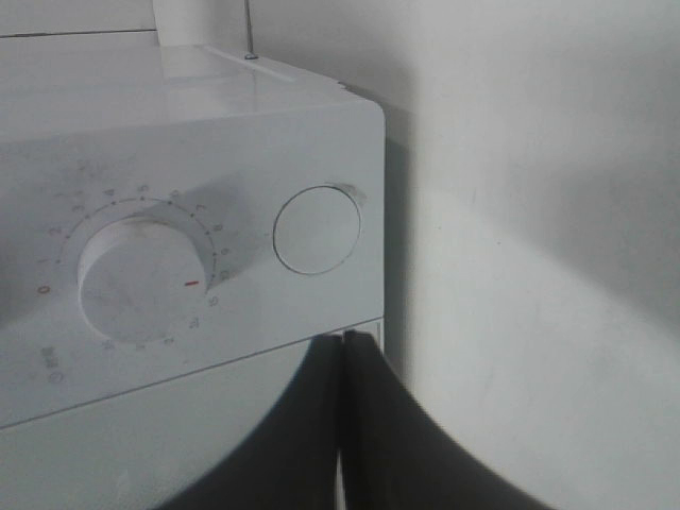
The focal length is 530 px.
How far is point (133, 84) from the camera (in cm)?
24.3
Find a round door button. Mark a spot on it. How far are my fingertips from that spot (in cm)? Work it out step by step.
Where the fingertips would meet: pixel (341, 372), depth ≈ 12.0 cm
Round door button: pixel (317, 227), depth ≈ 20.0 cm
Forward = object depth − fingertip depth = 20.0 − 12.0 = 8.0 cm
Right of the fingertips ≈ -0.9 cm
Down from the fingertips ≈ -3.4 cm
Total distance = √(forward² + right² + down²) = √(8.0² + (-0.9)² + (-3.4)²) = 8.7 cm
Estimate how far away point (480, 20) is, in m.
0.17
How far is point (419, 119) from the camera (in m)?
0.21
